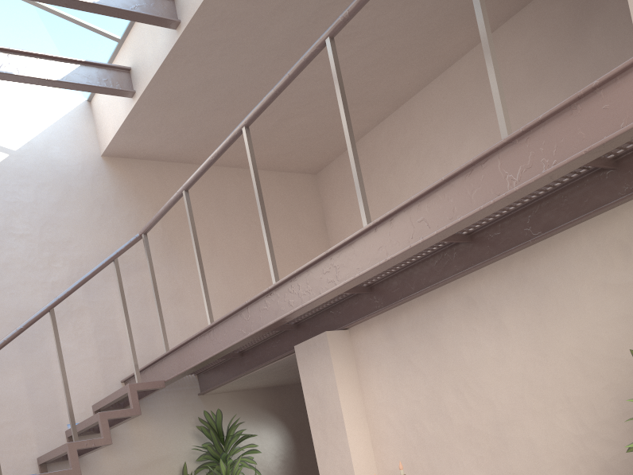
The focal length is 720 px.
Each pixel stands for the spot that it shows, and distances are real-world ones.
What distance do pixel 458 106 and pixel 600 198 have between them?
3.39 meters

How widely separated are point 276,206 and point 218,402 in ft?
7.27

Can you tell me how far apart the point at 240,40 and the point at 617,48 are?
2.61 metres

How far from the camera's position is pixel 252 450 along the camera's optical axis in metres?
6.04

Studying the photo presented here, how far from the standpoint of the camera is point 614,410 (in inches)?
125

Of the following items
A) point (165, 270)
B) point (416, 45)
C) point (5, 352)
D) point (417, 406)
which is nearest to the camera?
point (417, 406)

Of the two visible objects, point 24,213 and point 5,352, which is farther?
point 24,213

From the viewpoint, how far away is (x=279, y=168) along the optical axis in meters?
7.91

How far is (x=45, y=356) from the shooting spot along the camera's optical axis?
5917mm

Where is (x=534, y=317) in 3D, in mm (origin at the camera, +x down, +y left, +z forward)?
(380, -1077, 3568)

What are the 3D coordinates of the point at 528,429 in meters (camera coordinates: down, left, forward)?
(0.95, -1.08, 3.54)

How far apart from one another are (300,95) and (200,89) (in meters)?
0.88

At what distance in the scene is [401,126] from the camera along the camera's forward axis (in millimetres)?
7162

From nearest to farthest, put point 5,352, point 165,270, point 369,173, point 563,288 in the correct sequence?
point 563,288 < point 5,352 < point 165,270 < point 369,173

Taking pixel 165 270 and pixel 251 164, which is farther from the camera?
pixel 165 270

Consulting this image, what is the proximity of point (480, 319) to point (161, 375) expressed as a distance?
2738 mm

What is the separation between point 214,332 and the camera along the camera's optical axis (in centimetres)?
481

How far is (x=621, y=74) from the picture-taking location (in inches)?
98.8

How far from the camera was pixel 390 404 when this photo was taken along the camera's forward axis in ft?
14.5

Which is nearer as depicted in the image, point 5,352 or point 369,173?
point 5,352

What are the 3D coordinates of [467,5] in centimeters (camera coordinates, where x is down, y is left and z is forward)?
(-163, -111, 590)

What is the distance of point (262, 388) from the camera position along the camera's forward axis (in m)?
6.91

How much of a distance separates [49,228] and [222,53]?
2.06 metres
